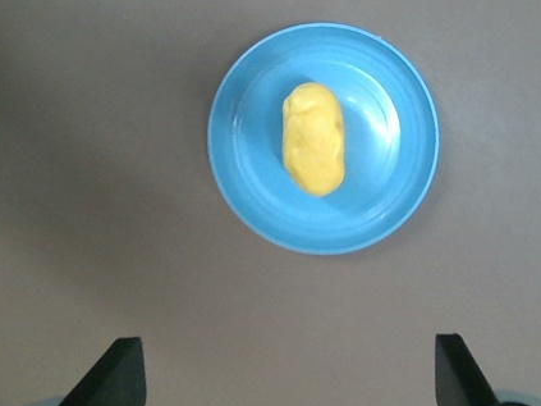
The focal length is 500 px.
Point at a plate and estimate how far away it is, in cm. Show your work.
Location: (397, 131)
Edge pixels: (207, 138), (438, 138)
Apparent size = 438 - 207 = 231 px
Actual size ~ 19.7 cm
Depth = focal length * actual size / apparent size = 500 * 19.7 / 231 = 42.6 cm
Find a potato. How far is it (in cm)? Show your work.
Location: (312, 140)
Edge pixels: (313, 82), (313, 195)
Apparent size = 195 - 82 = 113 px
Actual size ~ 9.0 cm
Depth = focal length * actual size / apparent size = 500 * 9.0 / 113 = 39.8 cm
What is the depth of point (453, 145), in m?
0.433
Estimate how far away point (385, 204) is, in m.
0.432
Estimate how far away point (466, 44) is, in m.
0.421
